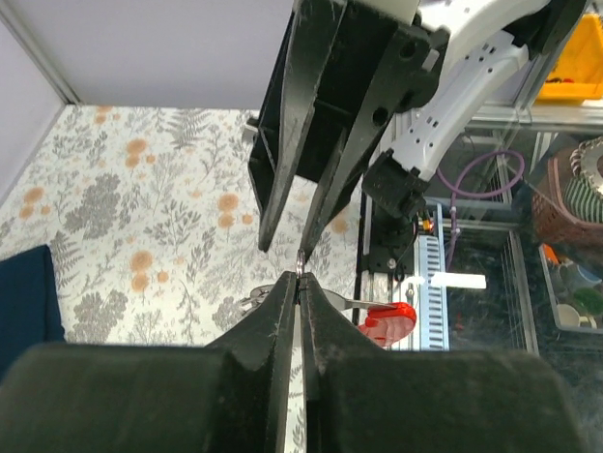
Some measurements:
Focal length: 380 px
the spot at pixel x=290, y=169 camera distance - 17.5 centimetres
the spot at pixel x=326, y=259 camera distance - 61.9 centimetres
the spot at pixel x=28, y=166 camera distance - 78.9 centimetres
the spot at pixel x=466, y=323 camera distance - 54.6 centimetres
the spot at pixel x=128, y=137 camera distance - 80.9 centimetres
